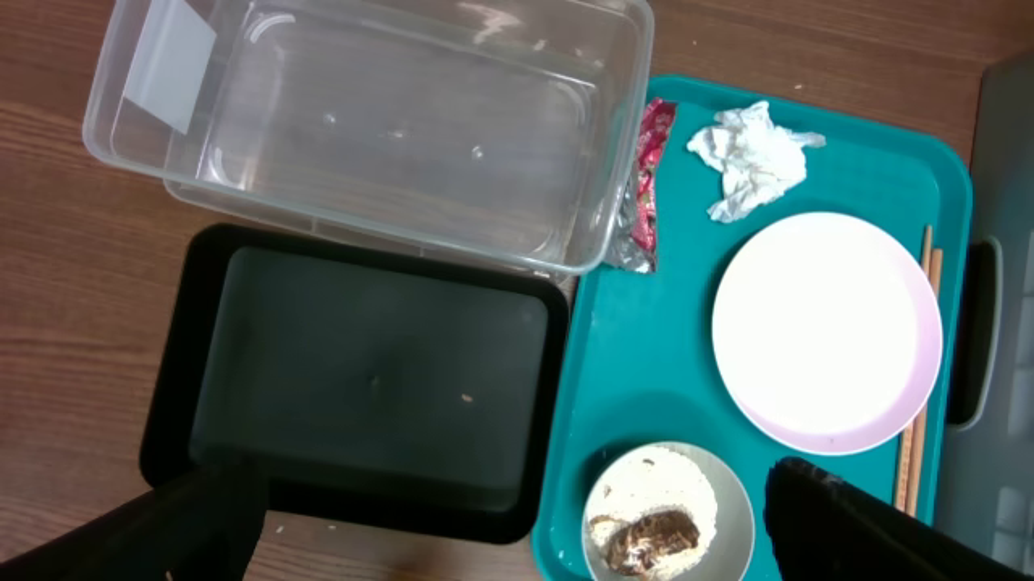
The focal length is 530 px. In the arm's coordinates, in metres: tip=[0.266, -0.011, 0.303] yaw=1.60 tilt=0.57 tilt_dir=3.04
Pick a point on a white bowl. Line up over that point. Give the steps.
White bowl: at (731, 526)
Where the gripper would land: (482, 378)
Error right in the image ≈ 0.182 m
Error up in the image ≈ -0.105 m
Image right, in the arm's axes = (cos(yaw), sin(yaw)) = (cos(1.60), sin(1.60)) = (-0.029, 1.000)
Image up, in the arm's axes = (-sin(yaw), cos(yaw)) = (-1.000, -0.029)
Move = error right · image right + error up · image up = 0.182 · (-0.029, 1.000) + (-0.105) · (-1.000, -0.029) = (0.100, 0.185) m
New position = tip + move = (0.266, -0.011) + (0.100, 0.185) = (0.366, 0.174) m
Length of the move = √(0.100² + 0.185²) = 0.210 m
Lined up before the move (within 0.02 m)? 0.210 ≥ 0.02, so no
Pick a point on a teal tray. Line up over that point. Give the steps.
Teal tray: at (643, 394)
Where the gripper would land: (482, 378)
Error right in the image ≈ 0.126 m
Error up in the image ≈ -0.012 m
Image right, in the arm's axes = (cos(yaw), sin(yaw)) = (cos(1.60), sin(1.60)) = (-0.029, 1.000)
Image up, in the arm's axes = (-sin(yaw), cos(yaw)) = (-1.000, -0.029)
Move = error right · image right + error up · image up = 0.126 · (-0.029, 1.000) + (-0.012) · (-1.000, -0.029) = (0.008, 0.126) m
New position = tip + move = (0.266, -0.011) + (0.008, 0.126) = (0.274, 0.115) m
Length of the move = √(0.008² + 0.126²) = 0.126 m
Lined up before the move (within 0.02 m)? 0.126 ≥ 0.02, so no
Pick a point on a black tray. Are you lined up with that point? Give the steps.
Black tray: at (361, 362)
Where the gripper would land: (482, 378)
Error right in the image ≈ -0.092 m
Error up in the image ≈ 0.011 m
Image right, in the arm's axes = (cos(yaw), sin(yaw)) = (cos(1.60), sin(1.60)) = (-0.029, 1.000)
Image up, in the arm's axes = (-sin(yaw), cos(yaw)) = (-1.000, -0.029)
Move = error right · image right + error up · image up = -0.092 · (-0.029, 1.000) + 0.011 · (-1.000, -0.029) = (-0.008, -0.092) m
New position = tip + move = (0.266, -0.011) + (-0.008, -0.092) = (0.258, -0.103) m
Length of the move = √((-0.008)² + (-0.092)²) = 0.092 m
Lined up (within 0.02 m)? 0.092 ≥ 0.02, so no
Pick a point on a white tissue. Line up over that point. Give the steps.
White tissue: at (748, 147)
Where the gripper would land: (482, 378)
Error right in the image ≈ 0.200 m
Error up in the image ≈ 0.178 m
Image right, in the arm's axes = (cos(yaw), sin(yaw)) = (cos(1.60), sin(1.60)) = (-0.029, 1.000)
Image up, in the arm's axes = (-sin(yaw), cos(yaw)) = (-1.000, -0.029)
Move = error right · image right + error up · image up = 0.200 · (-0.029, 1.000) + 0.178 · (-1.000, -0.029) = (-0.184, 0.195) m
New position = tip + move = (0.266, -0.011) + (-0.184, 0.195) = (0.082, 0.184) m
Length of the move = √((-0.184)² + 0.195²) = 0.268 m
Lined up before the move (within 0.02 m)? 0.268 ≥ 0.02, so no
